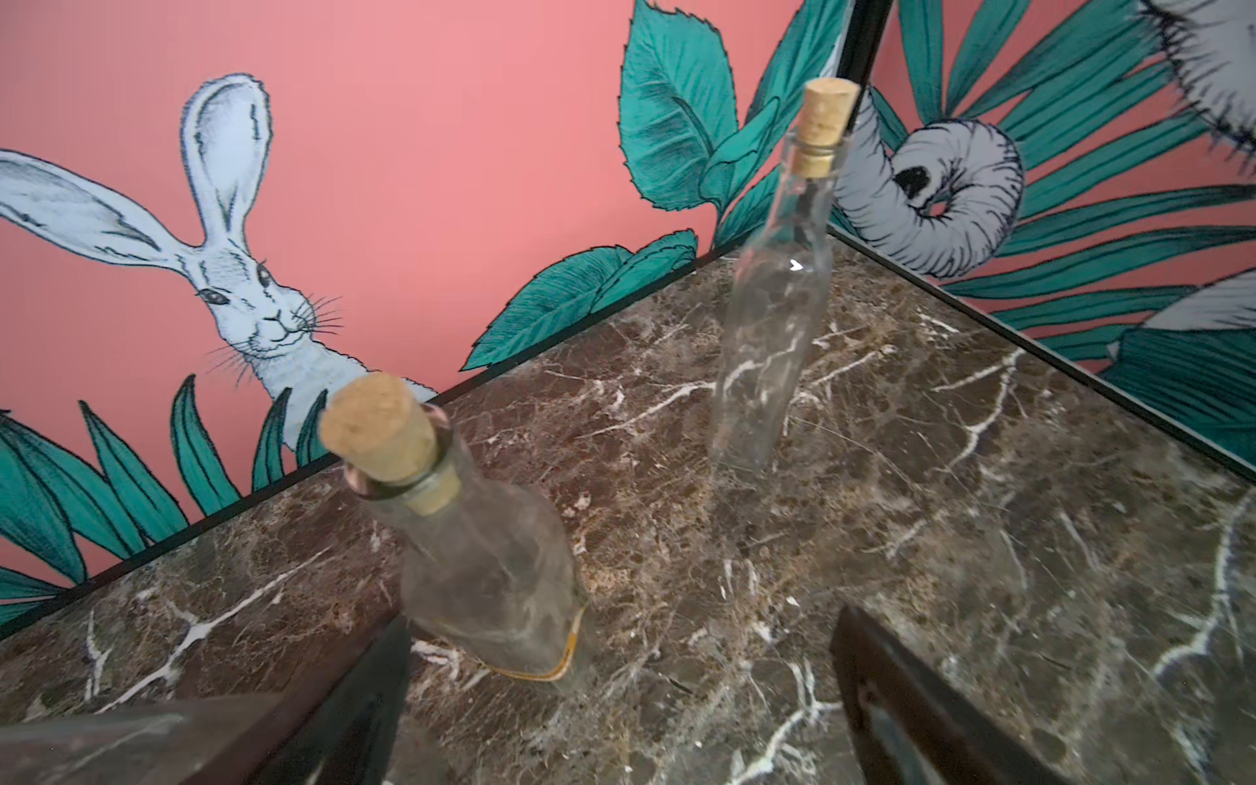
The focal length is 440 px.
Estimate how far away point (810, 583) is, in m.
0.33
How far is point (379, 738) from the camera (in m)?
0.08
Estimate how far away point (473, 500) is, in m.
0.14
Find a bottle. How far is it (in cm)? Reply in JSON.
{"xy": [782, 276], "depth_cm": 24.4}
